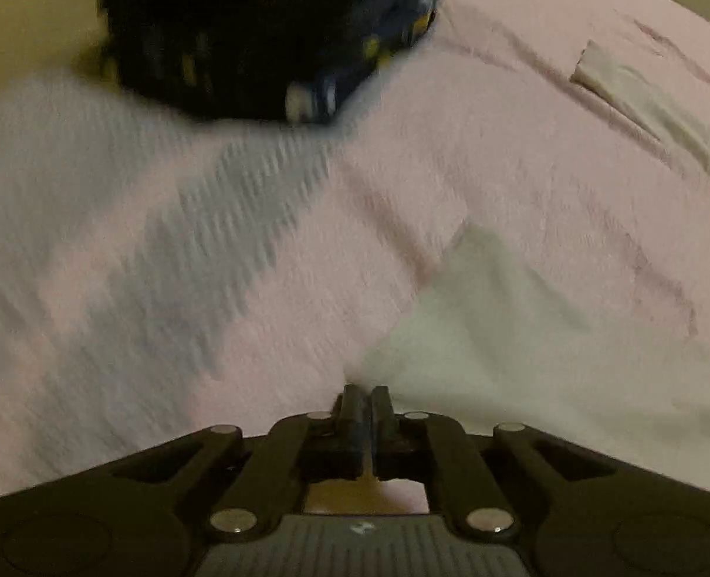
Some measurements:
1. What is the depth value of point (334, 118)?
0.292 meters or so.
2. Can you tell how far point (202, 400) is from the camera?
Roughly 0.174 meters.
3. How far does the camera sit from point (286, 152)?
Estimated at 0.269 meters.
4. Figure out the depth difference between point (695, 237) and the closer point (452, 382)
About 0.068 meters.
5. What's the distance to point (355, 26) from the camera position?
Depth: 0.254 meters.
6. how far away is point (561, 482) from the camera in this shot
0.066 meters.
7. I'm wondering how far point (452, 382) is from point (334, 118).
~0.199 meters
